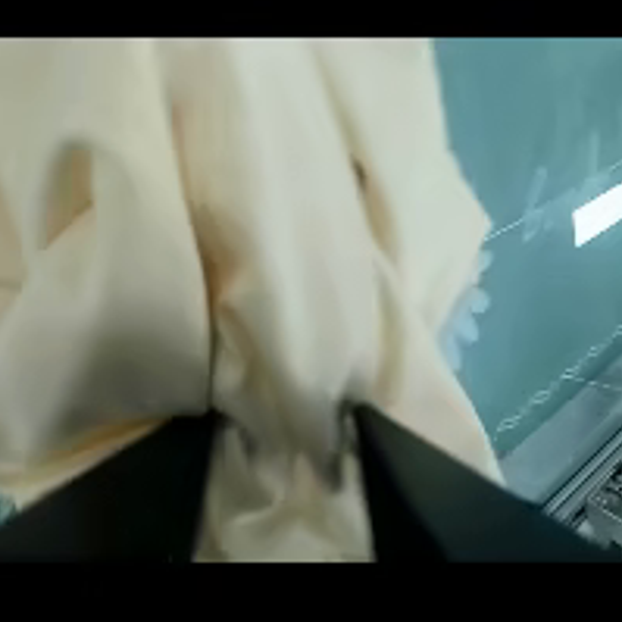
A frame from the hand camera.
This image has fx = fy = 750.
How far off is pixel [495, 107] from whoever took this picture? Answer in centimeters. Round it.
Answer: 39 centimeters
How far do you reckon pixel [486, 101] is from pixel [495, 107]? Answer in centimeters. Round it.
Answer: 1 centimeter
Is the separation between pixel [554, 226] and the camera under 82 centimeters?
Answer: yep
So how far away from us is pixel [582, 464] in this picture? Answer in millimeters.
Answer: 505 millimeters
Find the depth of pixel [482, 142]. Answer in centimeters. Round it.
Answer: 39 centimeters
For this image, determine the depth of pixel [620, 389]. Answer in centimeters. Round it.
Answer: 53 centimeters
